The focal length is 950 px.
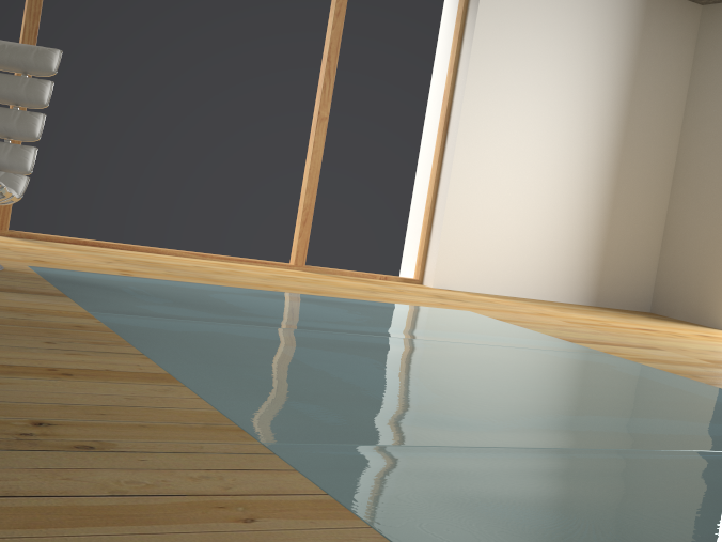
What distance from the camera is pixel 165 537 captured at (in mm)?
1353

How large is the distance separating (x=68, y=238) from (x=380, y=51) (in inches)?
93.6

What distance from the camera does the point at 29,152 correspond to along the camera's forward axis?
13.1 ft

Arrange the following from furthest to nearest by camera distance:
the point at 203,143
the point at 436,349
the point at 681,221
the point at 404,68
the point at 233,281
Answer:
the point at 681,221 > the point at 404,68 > the point at 203,143 > the point at 233,281 > the point at 436,349

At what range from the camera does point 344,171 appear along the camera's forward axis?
246 inches

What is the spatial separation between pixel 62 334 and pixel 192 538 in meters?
1.48

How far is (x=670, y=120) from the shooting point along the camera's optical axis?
7444 mm

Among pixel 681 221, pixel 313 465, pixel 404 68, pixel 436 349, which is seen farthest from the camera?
pixel 681 221

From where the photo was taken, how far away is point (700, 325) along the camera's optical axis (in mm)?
7125

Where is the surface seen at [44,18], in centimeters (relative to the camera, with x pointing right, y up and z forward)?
(-177, 141, 516)

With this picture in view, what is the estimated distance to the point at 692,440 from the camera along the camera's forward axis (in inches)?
106

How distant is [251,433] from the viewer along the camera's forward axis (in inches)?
77.9

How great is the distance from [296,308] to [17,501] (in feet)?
9.18

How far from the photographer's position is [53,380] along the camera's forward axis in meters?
2.15

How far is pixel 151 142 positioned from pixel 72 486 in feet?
14.1

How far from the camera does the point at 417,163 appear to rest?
6.52 meters

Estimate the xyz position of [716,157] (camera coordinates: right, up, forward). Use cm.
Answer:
(267, 86, 721)

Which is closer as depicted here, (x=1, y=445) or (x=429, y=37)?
(x=1, y=445)

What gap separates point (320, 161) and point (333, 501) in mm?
4627

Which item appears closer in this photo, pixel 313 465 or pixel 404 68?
pixel 313 465

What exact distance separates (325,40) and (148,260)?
190cm

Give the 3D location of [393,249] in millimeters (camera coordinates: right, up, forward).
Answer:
(223, 149, 6526)

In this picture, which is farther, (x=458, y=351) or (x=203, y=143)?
(x=203, y=143)
